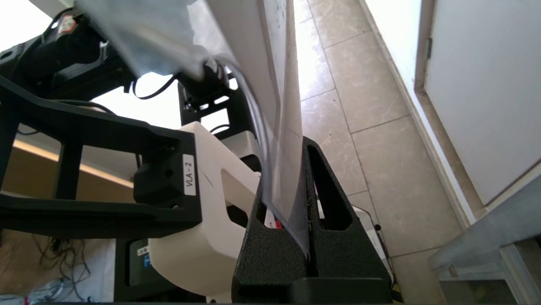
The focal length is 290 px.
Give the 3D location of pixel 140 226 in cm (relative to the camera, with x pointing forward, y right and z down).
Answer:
(22.0, -10.1, 5.7)

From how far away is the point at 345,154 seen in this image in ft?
4.654

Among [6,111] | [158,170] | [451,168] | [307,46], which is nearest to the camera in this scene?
[6,111]

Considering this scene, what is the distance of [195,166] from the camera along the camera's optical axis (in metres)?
0.276

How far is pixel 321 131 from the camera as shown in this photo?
1.519 m

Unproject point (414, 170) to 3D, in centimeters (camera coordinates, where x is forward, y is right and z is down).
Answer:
(126.7, 63.5, 8.0)

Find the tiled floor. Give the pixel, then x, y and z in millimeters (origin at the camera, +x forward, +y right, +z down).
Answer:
[361,93], at (1511, 477, -313)

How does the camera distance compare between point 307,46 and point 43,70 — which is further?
point 307,46

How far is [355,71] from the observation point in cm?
157.4

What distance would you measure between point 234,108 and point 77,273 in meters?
1.795

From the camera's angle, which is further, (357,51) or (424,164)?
(357,51)

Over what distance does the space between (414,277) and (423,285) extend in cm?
4.0

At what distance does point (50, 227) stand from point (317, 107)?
4.885 feet

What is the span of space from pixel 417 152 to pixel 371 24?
791mm

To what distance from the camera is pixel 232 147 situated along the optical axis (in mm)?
551

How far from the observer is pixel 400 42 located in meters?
1.195

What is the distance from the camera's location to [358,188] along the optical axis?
4.372 ft

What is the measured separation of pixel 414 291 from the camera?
3.597 feet

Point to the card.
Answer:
(285, 124)
